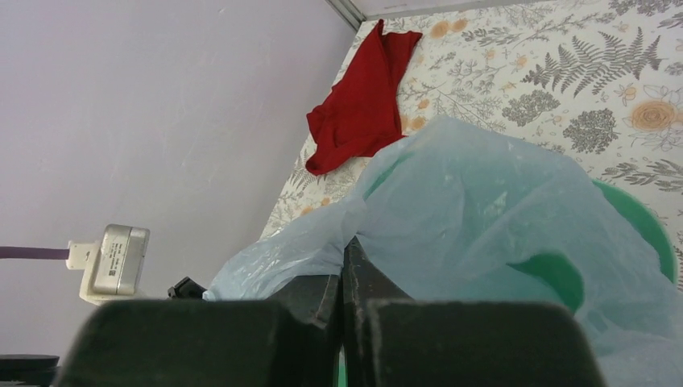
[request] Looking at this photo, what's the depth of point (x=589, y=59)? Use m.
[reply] Point (x=589, y=59) sits about 0.471 m away.
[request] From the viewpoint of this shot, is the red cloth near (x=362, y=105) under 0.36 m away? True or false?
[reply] False
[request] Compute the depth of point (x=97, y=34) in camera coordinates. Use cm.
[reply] About 54.8 cm from the camera.
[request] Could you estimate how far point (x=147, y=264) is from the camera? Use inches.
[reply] 27.5 in from the camera.
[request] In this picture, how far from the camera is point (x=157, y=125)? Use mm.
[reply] It's 641 mm away.
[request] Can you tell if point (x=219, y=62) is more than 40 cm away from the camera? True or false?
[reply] True
